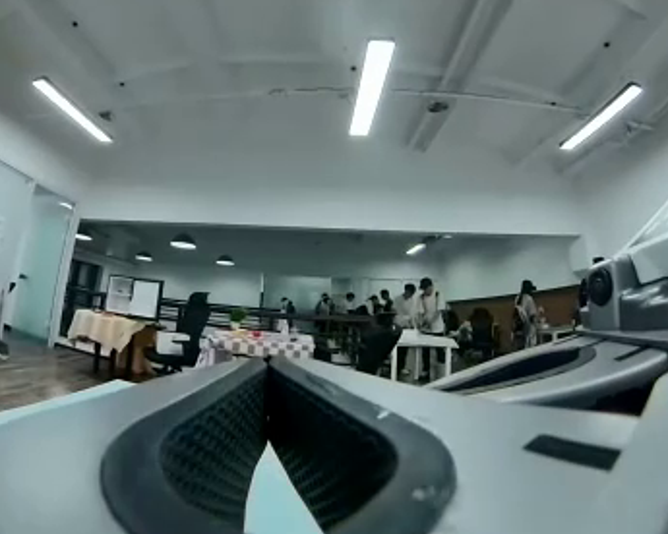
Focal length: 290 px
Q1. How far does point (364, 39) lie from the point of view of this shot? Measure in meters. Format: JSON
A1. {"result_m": 2.40}

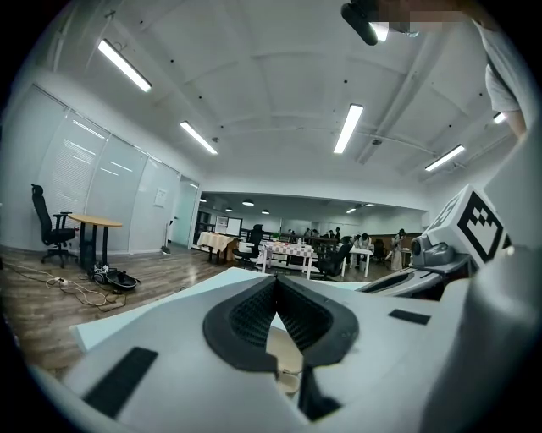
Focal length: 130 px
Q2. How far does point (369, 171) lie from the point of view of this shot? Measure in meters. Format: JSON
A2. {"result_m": 3.20}

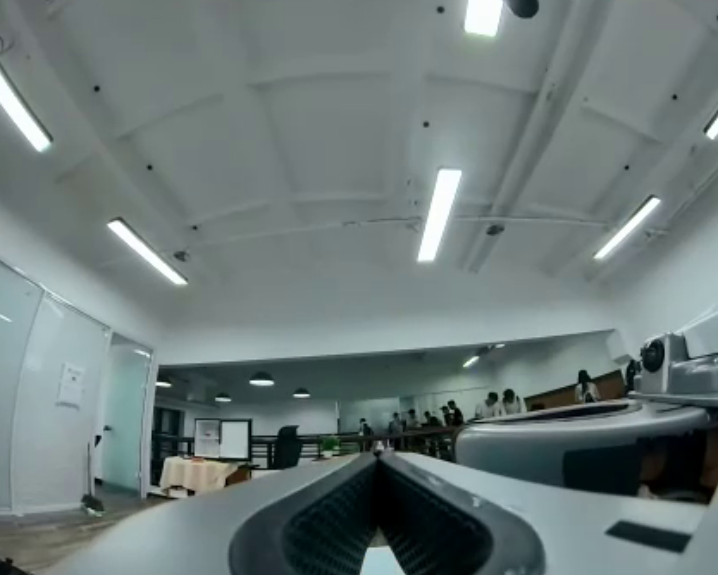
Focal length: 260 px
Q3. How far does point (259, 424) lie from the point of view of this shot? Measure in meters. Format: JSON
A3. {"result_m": 4.61}

